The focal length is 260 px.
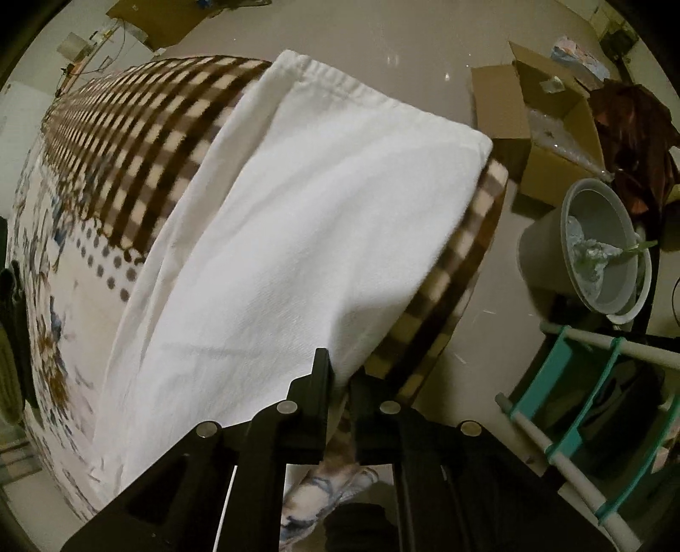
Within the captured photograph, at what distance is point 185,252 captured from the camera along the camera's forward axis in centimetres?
15.0

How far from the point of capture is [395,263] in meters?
0.118

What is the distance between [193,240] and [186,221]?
1.3 cm

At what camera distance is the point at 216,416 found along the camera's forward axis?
134 mm

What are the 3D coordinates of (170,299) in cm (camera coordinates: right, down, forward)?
(-11.2, 0.7, 14.9)

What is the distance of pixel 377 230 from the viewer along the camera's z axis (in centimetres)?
12.2

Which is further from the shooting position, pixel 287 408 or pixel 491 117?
pixel 491 117

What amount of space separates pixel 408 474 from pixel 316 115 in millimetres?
186

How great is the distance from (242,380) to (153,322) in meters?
0.086

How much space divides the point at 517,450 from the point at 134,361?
2.380ft

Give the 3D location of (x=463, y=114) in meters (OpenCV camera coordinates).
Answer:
(0.279, -0.393, 0.445)

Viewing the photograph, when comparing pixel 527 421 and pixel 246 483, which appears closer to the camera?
pixel 246 483

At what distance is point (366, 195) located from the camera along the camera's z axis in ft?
0.410

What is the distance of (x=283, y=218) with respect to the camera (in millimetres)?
134

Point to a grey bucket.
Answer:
[595, 251]

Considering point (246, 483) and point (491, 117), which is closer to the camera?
point (246, 483)

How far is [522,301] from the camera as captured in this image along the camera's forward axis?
448mm

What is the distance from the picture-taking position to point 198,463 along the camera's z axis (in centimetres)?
5.0
